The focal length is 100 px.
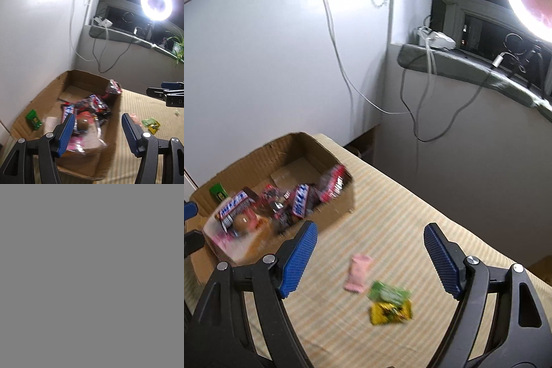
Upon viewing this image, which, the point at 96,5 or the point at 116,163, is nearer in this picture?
the point at 116,163

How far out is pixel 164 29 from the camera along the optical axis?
0.95 metres

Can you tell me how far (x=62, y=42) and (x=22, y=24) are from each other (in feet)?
0.82

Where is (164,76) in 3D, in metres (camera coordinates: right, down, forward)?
(0.557, -0.114, 0.637)

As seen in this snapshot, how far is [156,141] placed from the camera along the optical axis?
0.195ft

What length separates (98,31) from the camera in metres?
0.54

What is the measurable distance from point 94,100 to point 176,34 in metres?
1.65

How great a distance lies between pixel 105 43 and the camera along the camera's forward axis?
590 millimetres

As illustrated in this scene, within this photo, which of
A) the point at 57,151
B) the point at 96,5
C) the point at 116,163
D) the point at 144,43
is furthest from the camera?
the point at 96,5

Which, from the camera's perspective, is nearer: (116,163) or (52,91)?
(116,163)

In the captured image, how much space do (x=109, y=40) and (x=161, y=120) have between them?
534 mm

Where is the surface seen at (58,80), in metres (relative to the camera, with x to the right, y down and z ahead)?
(-0.094, -0.030, 0.270)

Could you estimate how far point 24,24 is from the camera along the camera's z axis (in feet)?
0.47

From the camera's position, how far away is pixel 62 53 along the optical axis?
42.1 centimetres

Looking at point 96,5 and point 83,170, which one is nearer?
point 83,170

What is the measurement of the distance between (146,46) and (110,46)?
242mm

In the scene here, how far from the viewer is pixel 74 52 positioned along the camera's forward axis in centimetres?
56.0

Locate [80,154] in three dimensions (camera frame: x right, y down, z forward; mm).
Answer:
(-21, 103, 144)

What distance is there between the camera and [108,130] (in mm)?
225

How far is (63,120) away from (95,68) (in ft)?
1.90

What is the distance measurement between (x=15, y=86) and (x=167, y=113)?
511 mm

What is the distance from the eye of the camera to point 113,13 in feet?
3.51

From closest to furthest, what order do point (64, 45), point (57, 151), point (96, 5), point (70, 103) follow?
point (57, 151)
point (70, 103)
point (64, 45)
point (96, 5)
